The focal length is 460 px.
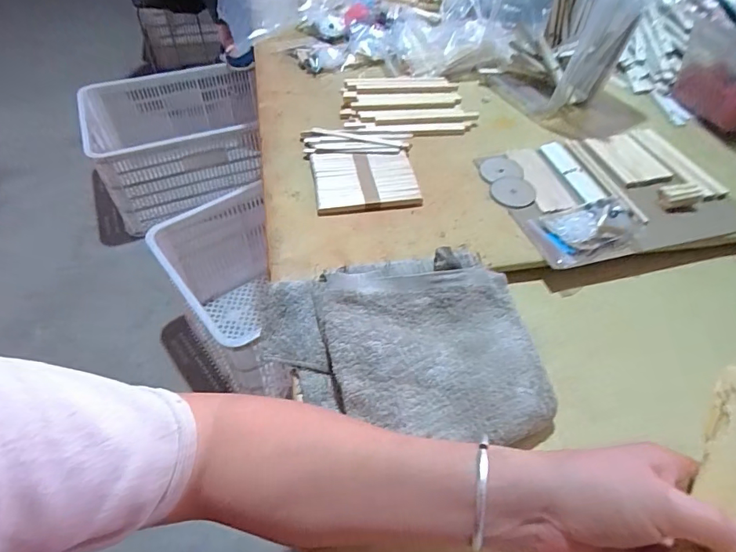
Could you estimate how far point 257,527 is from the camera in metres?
0.317

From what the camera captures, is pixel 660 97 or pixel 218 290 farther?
pixel 218 290

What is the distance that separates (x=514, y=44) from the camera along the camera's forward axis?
0.753 meters

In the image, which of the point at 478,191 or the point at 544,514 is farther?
the point at 478,191

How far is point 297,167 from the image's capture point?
58.5cm

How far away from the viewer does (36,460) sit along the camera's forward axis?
0.229m

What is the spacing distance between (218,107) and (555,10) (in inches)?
49.77

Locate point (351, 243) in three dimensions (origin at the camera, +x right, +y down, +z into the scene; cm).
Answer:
(-1.8, -3.5, 50.0)

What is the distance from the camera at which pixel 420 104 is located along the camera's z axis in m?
0.665

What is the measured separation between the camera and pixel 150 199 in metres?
1.444

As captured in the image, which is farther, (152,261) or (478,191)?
(152,261)

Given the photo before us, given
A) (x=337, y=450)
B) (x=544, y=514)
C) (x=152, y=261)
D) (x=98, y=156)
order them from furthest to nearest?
(x=152, y=261)
(x=98, y=156)
(x=337, y=450)
(x=544, y=514)

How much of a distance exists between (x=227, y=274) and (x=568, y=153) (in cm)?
102.0

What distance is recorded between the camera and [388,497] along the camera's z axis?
0.943 feet

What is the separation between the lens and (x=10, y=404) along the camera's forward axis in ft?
0.746

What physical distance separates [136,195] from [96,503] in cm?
135.0

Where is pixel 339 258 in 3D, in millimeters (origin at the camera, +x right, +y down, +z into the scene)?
(-30, -18, 487)

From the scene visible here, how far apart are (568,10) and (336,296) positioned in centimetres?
64.6

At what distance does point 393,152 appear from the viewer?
60.4cm

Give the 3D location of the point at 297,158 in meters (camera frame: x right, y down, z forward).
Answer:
(-0.092, -0.154, 0.597)

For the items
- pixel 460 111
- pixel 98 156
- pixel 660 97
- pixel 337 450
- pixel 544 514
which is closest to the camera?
pixel 544 514

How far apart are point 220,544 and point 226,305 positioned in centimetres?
90.5

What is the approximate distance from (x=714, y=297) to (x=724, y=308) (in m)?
0.015
